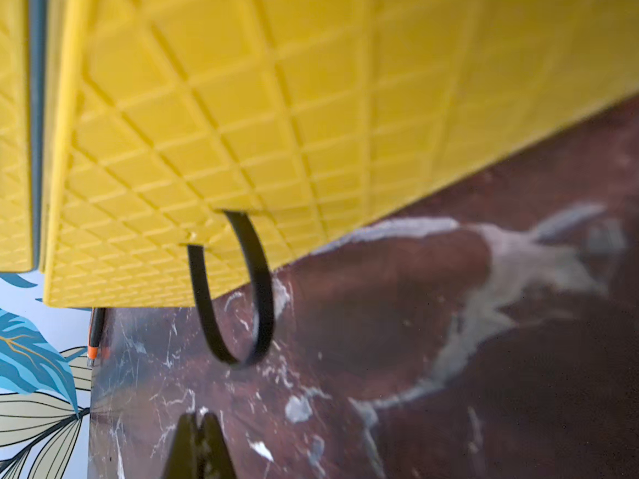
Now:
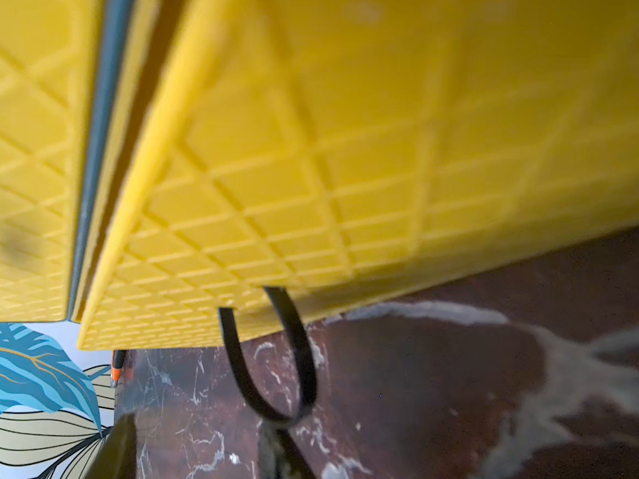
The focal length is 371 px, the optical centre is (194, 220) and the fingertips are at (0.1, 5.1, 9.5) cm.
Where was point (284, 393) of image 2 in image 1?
[252, 338]
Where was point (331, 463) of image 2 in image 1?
[294, 396]
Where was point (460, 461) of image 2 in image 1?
[412, 367]
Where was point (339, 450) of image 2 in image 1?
[302, 382]
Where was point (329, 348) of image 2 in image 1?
[294, 286]
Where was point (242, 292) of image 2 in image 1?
[205, 220]
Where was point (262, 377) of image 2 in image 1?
[231, 326]
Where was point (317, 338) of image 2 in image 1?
[284, 278]
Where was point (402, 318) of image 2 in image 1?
[362, 243]
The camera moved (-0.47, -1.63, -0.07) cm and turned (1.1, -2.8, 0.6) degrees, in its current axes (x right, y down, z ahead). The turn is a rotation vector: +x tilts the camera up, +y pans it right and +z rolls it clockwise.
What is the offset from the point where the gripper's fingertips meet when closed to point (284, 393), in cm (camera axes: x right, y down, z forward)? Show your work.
In image 1: (252, 338)
Lens distortion: small, but non-square pixels can throw off triangulation
Depth ≈ 13.9 cm
Right of the camera ≈ 3.4 cm
Down from the camera ≈ 6.1 cm
From the fingertips = (right, down, depth) - fingertips = (3.4, 6.1, 13.9) - (0.1, 5.1, 9.5) = (3.3, 1.0, 4.4) cm
If I closed now, would that point be between the fingertips? no
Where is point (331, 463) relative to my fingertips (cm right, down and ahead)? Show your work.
In image 1: (294, 396)
Lens distortion: small
Without the rotation = (294, 396) rotated by (-1.1, 2.8, -0.6) degrees = (317, 406)
Disparity in y = 406 - 463 = -57 px
Pixels from centre = 406 - 220 = 186 px
Depth = (focal length · move down - pixels from centre · move ahead) / disparity = (371 · (-1.63) - 186 · (-0.07)) / (-57) = (-604.73 - (-13.02)) / (-57) = -591.71 / (-57) = 10.4 cm
Right of the camera ≈ 3.9 cm
Down from the camera ≈ 6.4 cm
From the fingertips = (right, down, depth) - fingertips = (3.9, 6.4, 10.4) - (0.1, 5.1, 9.5) = (3.8, 1.3, 0.9) cm
If I closed now, would that point be between the fingertips? maybe
